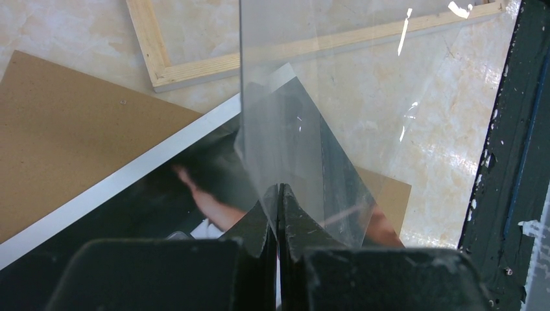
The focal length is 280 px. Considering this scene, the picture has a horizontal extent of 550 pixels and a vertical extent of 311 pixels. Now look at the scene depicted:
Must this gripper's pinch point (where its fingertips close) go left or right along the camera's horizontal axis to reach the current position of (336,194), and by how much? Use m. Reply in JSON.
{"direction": "right", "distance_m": 0.061}

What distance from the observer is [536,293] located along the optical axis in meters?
0.37

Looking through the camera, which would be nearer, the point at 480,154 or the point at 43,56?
the point at 43,56

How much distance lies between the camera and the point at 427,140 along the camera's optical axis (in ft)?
1.12

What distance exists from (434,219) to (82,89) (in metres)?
0.40

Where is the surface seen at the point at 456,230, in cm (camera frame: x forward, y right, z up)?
(35.0, 22.4, -9.5)

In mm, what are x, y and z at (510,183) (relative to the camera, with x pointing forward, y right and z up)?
(373, 310, -37)

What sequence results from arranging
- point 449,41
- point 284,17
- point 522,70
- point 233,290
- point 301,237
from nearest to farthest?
point 233,290 → point 301,237 → point 284,17 → point 449,41 → point 522,70

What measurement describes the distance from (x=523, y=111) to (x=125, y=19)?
500 millimetres

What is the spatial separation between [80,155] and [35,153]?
3.2 cm

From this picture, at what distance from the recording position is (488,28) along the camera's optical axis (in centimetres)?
37.5

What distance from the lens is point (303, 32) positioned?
301mm

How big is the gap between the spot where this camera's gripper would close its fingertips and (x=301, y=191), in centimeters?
14.6

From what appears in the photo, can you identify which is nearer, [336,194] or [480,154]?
[336,194]

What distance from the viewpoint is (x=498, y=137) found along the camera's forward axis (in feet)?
1.22

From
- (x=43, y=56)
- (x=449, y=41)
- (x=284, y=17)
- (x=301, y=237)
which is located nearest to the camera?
(x=301, y=237)

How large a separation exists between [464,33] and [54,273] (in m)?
0.52

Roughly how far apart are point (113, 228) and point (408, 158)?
320 millimetres

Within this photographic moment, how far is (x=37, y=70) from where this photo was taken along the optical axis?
233 mm

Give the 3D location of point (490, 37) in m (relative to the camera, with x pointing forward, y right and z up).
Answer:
(0.375, 0.286, 0.160)

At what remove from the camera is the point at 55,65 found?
9.35 inches

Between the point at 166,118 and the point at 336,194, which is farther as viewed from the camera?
the point at 336,194

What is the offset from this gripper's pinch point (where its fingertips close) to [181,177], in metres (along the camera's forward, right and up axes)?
(0.112, -0.092, -0.002)

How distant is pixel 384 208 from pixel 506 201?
0.625ft

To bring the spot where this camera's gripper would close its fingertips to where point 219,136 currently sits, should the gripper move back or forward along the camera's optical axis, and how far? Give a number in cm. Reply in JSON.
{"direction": "forward", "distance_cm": 12.3}

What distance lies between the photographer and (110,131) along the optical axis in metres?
0.25

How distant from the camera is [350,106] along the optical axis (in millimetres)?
314
